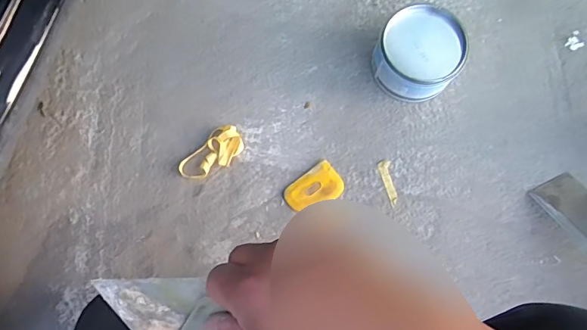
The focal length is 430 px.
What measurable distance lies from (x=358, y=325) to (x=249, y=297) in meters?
0.062

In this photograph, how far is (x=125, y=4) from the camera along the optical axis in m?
0.838

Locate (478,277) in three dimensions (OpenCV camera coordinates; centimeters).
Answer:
(32.2, 19.6, 74.7)

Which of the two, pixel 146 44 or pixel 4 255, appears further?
pixel 146 44

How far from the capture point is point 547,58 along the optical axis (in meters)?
0.835

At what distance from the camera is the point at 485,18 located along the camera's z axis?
0.832 metres

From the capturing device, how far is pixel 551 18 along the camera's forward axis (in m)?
0.803

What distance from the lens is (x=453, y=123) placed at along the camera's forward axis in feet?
2.606

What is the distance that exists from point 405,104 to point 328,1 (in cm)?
25.7

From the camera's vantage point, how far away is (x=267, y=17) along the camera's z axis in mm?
835

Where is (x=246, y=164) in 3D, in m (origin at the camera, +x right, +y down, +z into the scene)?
(-0.086, -0.001, 0.779)

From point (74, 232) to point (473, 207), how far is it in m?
0.707

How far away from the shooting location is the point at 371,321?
224mm

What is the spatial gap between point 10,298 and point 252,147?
1.561ft

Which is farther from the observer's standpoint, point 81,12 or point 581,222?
point 81,12

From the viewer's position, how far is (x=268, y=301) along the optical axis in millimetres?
232

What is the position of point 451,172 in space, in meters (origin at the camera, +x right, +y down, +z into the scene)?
(0.290, 0.015, 0.785)

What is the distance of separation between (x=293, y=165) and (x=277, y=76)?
17.5cm

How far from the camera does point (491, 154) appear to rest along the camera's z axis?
2.625 feet

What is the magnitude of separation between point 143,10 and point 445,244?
0.718m
